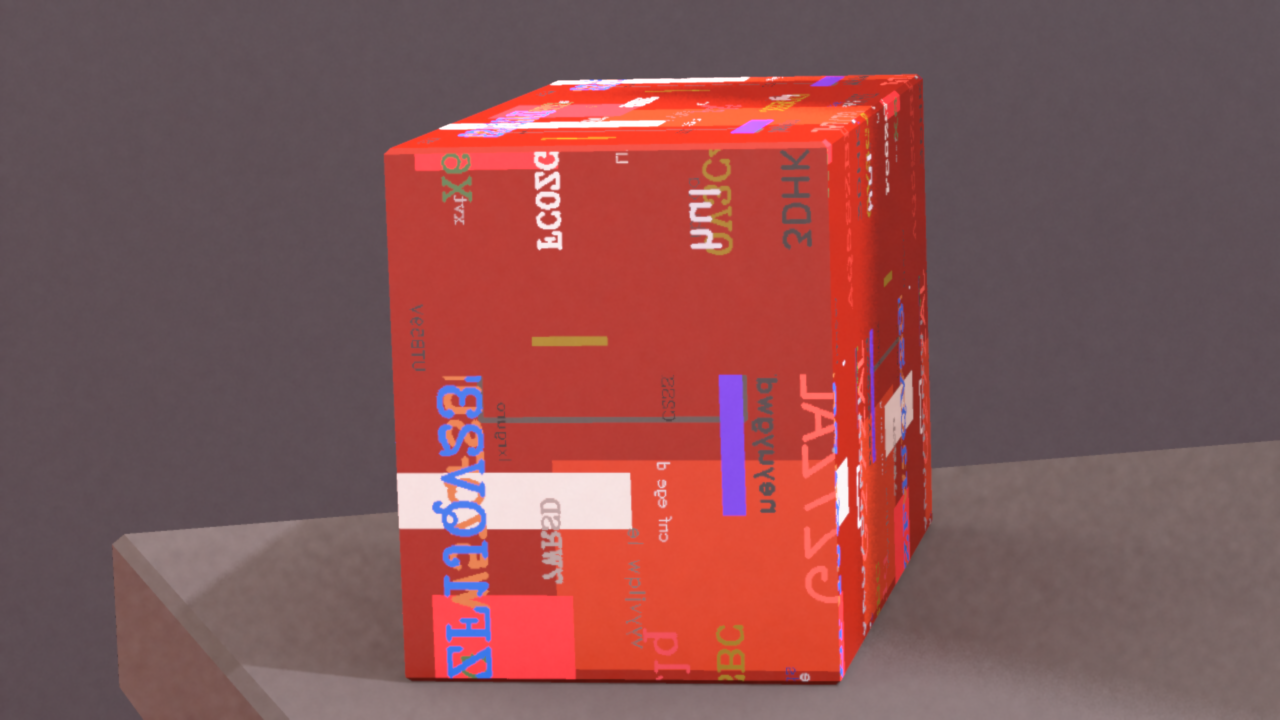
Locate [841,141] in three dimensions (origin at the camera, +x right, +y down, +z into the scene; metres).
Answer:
(0.029, -0.032, 0.582)

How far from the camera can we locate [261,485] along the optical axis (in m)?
0.944

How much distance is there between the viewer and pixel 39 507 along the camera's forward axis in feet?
3.051

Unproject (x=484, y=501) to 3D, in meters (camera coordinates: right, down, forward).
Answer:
(-0.023, 0.021, 0.583)

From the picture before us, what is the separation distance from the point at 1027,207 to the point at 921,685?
423mm

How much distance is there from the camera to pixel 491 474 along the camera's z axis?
0.582 metres

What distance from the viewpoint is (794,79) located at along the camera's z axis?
0.685 meters

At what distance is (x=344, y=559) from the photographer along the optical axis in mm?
685

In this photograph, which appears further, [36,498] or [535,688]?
[36,498]

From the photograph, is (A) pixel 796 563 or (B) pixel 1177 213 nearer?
(A) pixel 796 563

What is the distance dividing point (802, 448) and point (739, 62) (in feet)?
1.306

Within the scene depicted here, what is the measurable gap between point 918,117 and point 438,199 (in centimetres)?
13.0

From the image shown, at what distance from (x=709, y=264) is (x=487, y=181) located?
0.112 feet

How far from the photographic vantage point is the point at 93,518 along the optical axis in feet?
3.063

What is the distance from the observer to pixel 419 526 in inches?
23.03

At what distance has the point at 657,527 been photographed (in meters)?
0.579

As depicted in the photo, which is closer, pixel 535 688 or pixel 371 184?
pixel 535 688
